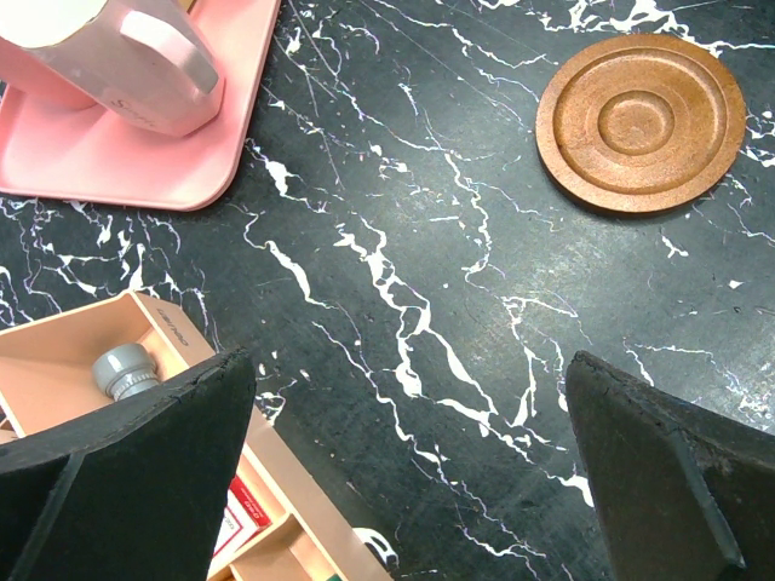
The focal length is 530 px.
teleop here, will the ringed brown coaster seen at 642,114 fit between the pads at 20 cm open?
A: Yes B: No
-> A: Yes
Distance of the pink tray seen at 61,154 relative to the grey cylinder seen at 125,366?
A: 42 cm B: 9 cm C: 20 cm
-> C: 20 cm
